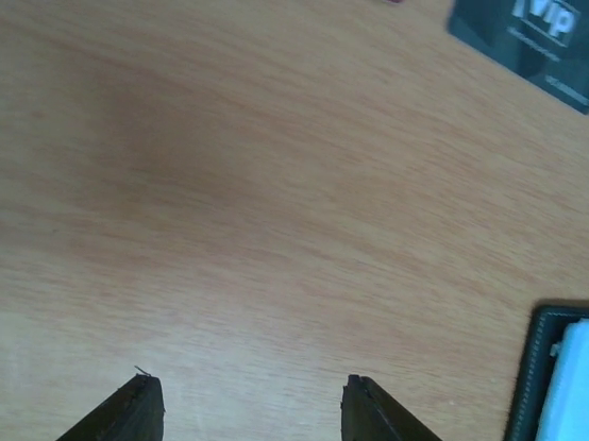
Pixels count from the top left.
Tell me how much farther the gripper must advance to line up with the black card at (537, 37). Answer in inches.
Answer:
About 4.8 in along the axis.
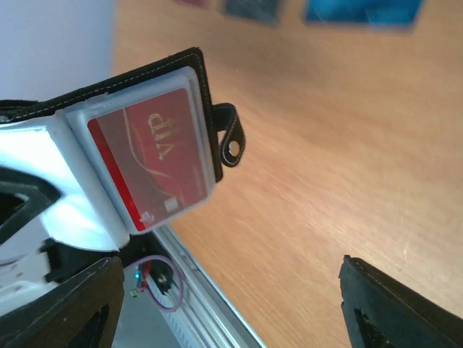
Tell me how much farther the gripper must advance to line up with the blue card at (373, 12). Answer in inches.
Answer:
About 5.6 in along the axis.
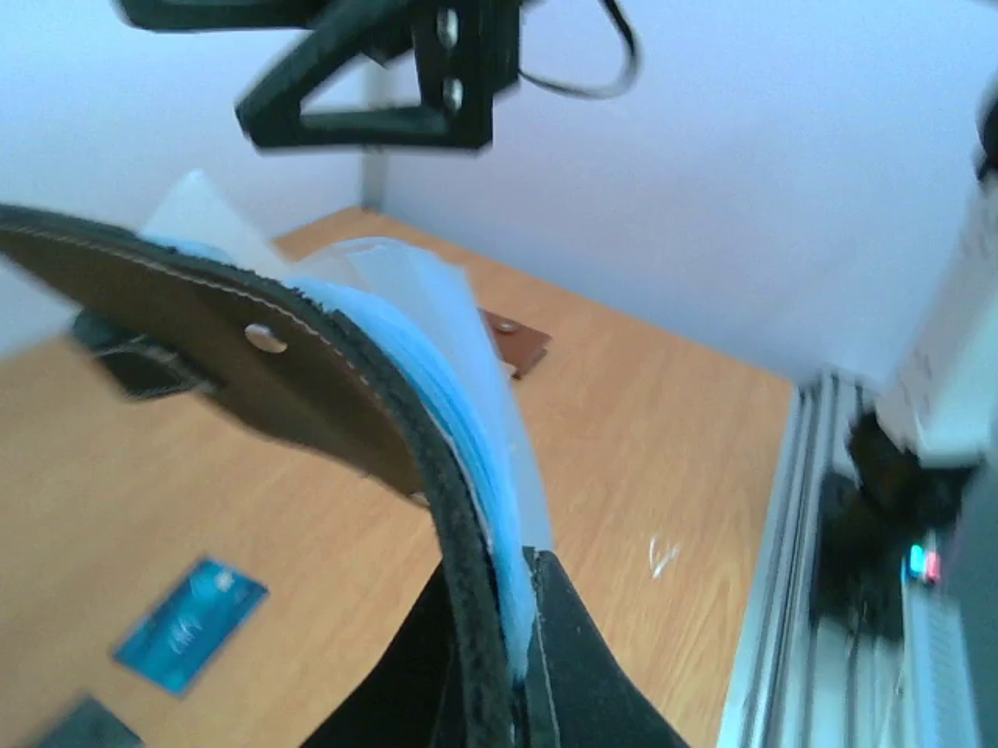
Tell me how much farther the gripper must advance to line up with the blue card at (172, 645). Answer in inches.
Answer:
About 8.0 in along the axis.
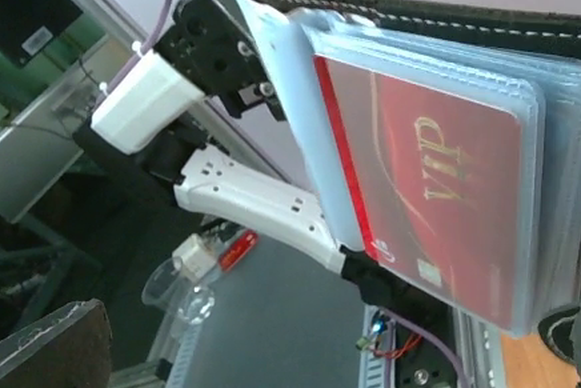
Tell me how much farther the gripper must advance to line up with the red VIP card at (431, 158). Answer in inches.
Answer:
About 1.4 in along the axis.
